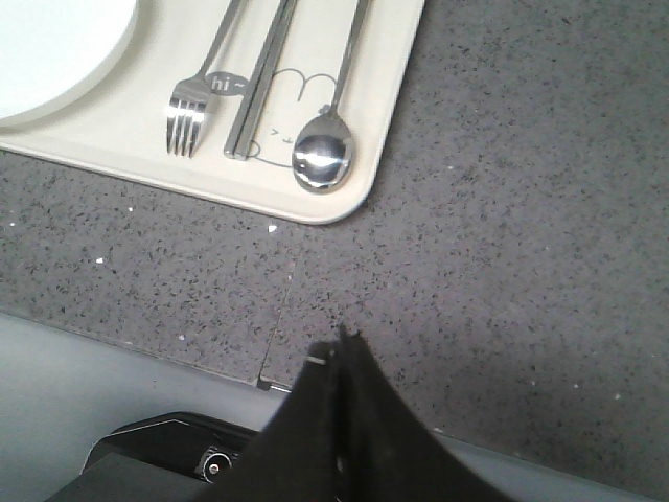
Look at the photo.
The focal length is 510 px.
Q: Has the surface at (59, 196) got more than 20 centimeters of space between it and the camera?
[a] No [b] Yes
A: [b]
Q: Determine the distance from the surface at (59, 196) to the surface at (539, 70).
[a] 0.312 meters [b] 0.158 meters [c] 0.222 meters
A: [a]
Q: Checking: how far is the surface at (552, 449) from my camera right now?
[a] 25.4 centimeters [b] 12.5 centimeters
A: [a]
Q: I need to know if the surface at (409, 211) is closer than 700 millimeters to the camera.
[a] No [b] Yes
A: [b]
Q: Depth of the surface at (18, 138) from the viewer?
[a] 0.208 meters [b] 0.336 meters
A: [b]
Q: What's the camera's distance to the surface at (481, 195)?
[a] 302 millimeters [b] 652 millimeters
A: [a]
